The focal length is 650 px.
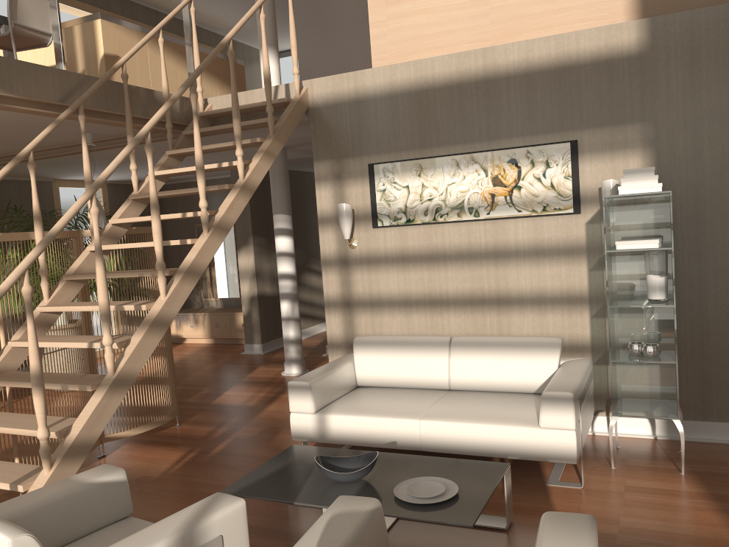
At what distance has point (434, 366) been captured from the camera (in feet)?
14.4

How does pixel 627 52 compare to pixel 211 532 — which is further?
pixel 627 52

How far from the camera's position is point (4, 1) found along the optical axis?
25.5 ft

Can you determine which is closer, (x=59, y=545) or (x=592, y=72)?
(x=59, y=545)

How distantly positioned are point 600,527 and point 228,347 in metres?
6.59

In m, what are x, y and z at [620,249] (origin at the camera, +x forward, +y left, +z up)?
(3.76, -1.48, 0.14)

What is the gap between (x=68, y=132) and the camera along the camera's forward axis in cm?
544

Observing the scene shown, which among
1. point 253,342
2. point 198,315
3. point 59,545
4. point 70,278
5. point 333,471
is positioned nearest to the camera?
point 59,545

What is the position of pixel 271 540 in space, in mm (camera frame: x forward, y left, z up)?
(3256, 463, -1334)

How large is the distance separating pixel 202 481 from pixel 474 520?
2090 millimetres

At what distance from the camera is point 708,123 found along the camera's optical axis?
401 centimetres

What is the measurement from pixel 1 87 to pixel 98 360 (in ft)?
17.9

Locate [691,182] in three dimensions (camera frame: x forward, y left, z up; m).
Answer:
(4.08, -2.05, 0.57)

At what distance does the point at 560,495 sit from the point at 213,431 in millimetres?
2786

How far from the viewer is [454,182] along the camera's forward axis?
15.4ft

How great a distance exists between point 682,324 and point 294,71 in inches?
130

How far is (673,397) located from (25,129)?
5090 millimetres

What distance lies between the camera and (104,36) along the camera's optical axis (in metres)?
5.99

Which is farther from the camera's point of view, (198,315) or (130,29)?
(198,315)

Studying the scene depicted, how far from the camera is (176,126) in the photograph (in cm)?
541

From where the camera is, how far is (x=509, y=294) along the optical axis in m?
4.63

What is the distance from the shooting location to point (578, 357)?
4471 millimetres

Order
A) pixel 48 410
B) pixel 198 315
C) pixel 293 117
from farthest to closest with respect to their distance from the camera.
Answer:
pixel 198 315, pixel 48 410, pixel 293 117
